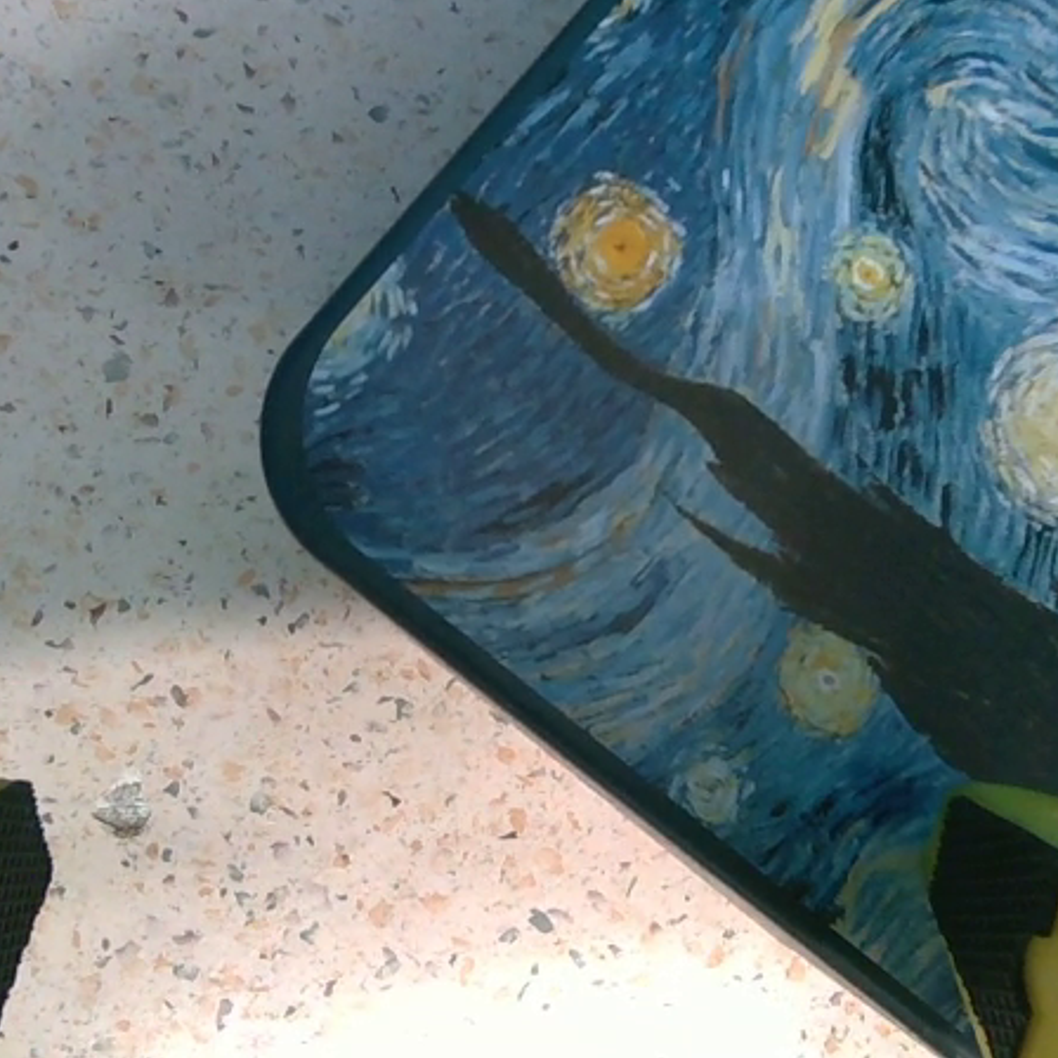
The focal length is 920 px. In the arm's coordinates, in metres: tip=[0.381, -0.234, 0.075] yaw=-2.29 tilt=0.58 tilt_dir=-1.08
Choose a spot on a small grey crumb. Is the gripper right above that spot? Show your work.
Small grey crumb: pixel (121, 813)
Going straight down, the gripper lands at: (393, 721)
Error right in the image: about -0.044 m
Error up in the image: about -0.013 m
Image right, in the arm's axes = (cos(yaw), sin(yaw)) = (cos(-2.29), sin(-2.29)) = (-0.659, -0.752)
Image up, in the arm's axes = (-sin(yaw), cos(yaw)) = (0.752, -0.659)
Move = error right * image right + error up * image up = -0.044 * (-0.659, -0.752) + (-0.013) * (0.752, -0.659) = (0.019, 0.042) m
New position = tip + move = (0.381, -0.234) + (0.019, 0.042) = (0.400, -0.192) m
Distance to move = sqrt(0.019^2 + 0.042^2) = 0.046 m
Lined up (within 0.02 m)? 0.046 >= 0.02, so no
